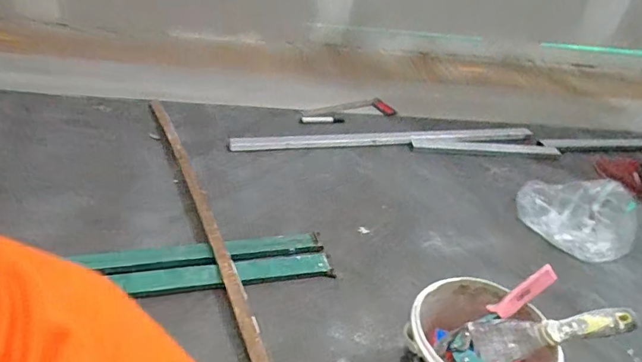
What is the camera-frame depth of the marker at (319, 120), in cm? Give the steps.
Opposite edges: (299, 120), (344, 119)
Physical span parallel to the image plane ≈ 13.8 cm
Apparent span = √((344 − 299)² + (120 − 119)²) = 45 px
Focal length ≈ 440 px
Depth = focal length × physical span ÷ apparent span = 440 × 13.8 ÷ 45 = 134.9 cm
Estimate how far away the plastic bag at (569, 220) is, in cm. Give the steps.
Opposite edges: (517, 216), (637, 216)
Physical span parallel to the image plane ≈ 27.4 cm
Apparent span = 637 − 517 = 120 px
Depth = focal length × physical span ÷ apparent span = 440 × 27.4 ÷ 120 = 100.5 cm
